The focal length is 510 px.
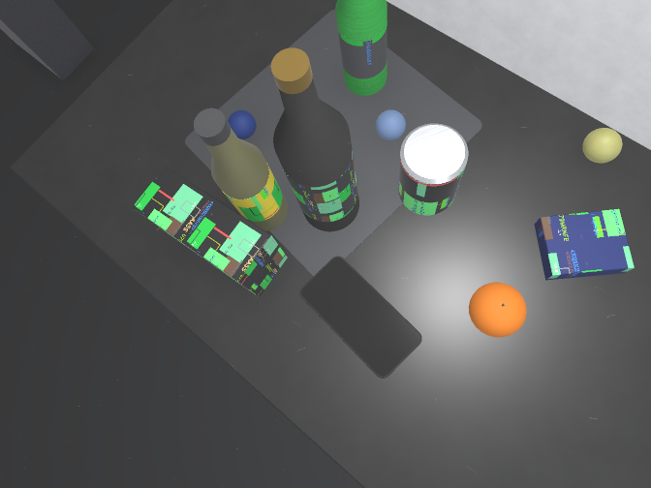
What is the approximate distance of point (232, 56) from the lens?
2.499 feet

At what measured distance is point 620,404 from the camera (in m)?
0.57

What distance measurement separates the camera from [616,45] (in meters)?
0.94

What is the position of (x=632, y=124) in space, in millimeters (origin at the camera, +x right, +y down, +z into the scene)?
(646, -252, 1077)

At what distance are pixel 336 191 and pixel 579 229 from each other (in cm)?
29.6

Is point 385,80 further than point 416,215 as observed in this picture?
Yes

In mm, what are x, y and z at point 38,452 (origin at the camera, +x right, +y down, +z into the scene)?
(-766, 556, 1341)

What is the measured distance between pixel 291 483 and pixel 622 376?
90.8cm

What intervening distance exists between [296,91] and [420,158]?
0.684ft

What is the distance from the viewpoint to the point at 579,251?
0.59m

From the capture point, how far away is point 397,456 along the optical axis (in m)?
0.58

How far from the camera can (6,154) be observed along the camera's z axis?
63.89 inches

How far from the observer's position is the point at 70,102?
1.65m

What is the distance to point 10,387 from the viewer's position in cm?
140.1

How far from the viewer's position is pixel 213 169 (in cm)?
53.3

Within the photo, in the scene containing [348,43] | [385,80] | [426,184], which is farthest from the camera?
[385,80]

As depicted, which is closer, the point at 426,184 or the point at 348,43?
the point at 426,184

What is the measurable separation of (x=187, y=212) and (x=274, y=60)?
253 mm

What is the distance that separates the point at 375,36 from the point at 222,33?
28.8cm

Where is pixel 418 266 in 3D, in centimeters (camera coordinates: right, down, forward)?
(11.6, 2.8, 63.9)

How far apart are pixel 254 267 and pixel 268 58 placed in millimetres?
350

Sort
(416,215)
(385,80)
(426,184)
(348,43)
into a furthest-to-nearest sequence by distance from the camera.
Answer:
(385,80)
(416,215)
(348,43)
(426,184)
